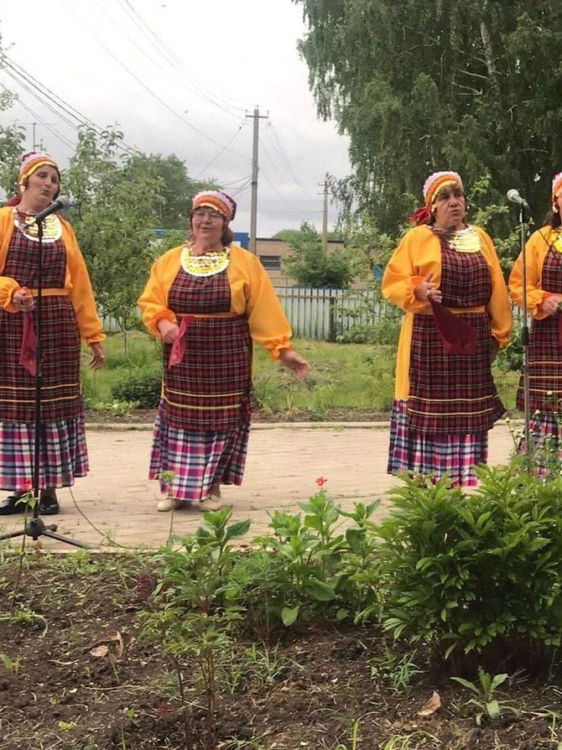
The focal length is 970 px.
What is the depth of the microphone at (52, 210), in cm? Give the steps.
Edge pixels: (35, 221), (73, 202)
True span across the line of sight ≈ 17.4 cm
Span in the image = √((73 - 35)² + (221 - 202)²) = 42 px
Depth = focal length × true span / span in the image = 970 × 17.4 / 42 = 401.9 cm
